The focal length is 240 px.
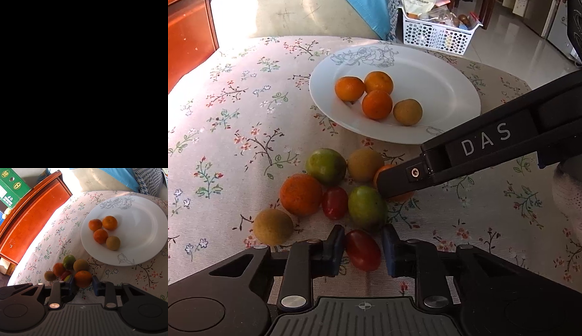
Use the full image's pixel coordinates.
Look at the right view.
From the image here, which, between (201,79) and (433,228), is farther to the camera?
(201,79)

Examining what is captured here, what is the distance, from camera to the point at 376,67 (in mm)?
309

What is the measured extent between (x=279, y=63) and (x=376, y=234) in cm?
28.1

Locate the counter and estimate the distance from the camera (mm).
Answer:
[219,129], 227 mm

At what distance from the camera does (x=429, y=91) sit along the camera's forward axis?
0.938 ft

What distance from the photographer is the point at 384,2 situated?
1.067ft

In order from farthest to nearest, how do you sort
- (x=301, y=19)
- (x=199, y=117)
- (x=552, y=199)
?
(x=301, y=19) > (x=199, y=117) > (x=552, y=199)

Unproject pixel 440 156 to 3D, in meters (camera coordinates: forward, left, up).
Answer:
(0.096, -0.026, 0.005)

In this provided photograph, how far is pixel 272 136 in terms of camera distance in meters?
0.222

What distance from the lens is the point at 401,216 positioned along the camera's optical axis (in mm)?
184

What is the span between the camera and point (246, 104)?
0.256 meters

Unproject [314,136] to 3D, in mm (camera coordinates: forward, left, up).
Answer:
(230, 59, 31)

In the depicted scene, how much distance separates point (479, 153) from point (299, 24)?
39.5 cm

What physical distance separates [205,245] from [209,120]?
0.160 m

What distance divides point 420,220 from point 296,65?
0.268 meters

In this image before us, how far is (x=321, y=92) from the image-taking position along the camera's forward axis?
0.823 ft

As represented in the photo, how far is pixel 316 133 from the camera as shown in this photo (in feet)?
0.762

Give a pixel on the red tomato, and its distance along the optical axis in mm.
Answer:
(362, 250), 135 mm

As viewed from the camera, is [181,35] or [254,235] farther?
[181,35]
